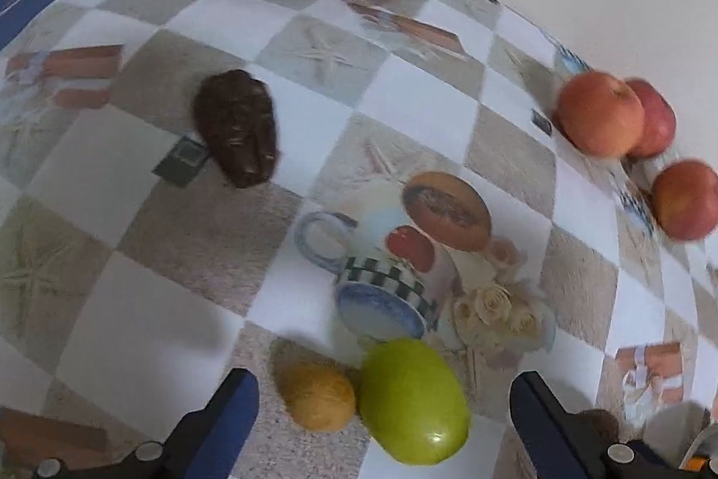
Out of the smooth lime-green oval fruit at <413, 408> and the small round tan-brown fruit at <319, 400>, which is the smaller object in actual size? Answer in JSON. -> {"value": "small round tan-brown fruit"}
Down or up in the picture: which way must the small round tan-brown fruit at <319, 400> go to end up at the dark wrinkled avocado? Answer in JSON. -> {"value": "up"}
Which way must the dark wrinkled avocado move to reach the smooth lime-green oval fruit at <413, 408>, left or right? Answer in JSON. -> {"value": "right"}
